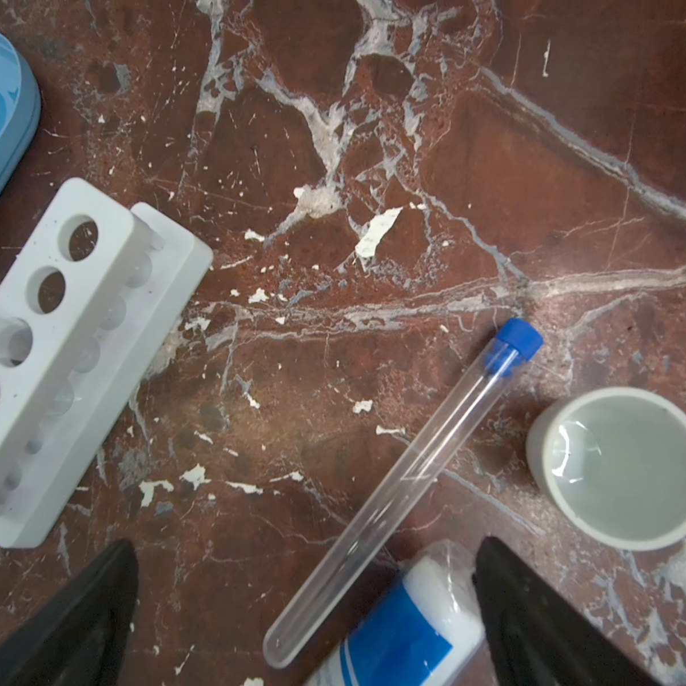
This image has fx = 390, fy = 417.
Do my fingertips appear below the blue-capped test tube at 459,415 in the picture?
yes
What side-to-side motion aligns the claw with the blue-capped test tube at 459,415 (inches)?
2.6 inches to the right
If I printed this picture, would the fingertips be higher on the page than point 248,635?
yes
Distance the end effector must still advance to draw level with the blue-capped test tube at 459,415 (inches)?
2.7 inches
